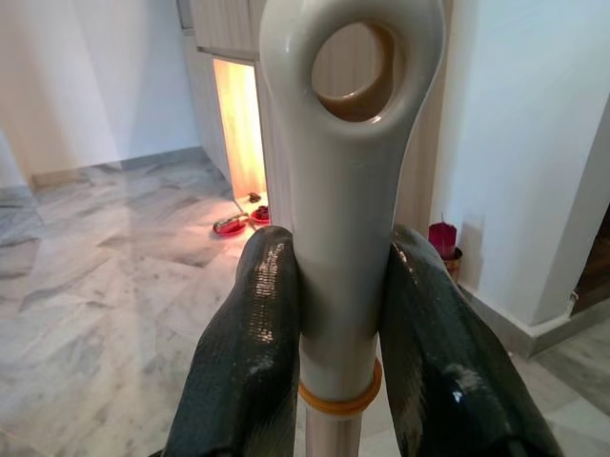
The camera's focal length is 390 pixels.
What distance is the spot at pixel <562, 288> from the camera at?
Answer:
992 millimeters.
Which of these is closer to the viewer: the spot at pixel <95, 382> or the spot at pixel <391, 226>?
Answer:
The spot at pixel <391, 226>.
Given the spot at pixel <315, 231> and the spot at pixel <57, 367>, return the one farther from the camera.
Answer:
The spot at pixel <57, 367>.
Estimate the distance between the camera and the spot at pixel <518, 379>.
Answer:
60 millimeters.
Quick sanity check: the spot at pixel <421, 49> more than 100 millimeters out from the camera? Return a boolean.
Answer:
False
